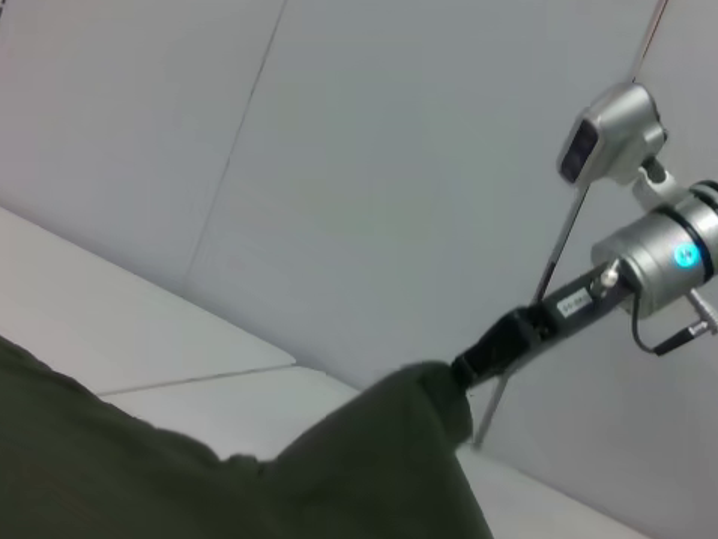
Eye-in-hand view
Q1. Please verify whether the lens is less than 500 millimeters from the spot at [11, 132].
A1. No.

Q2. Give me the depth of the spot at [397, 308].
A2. 897 millimeters.

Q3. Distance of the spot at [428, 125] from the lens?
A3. 880 millimeters.

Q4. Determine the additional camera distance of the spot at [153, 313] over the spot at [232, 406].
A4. 165 millimeters.

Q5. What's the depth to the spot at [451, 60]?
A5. 870 millimeters.

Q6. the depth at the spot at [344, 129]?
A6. 911 millimeters.

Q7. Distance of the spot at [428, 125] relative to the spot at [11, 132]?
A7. 500 millimeters.

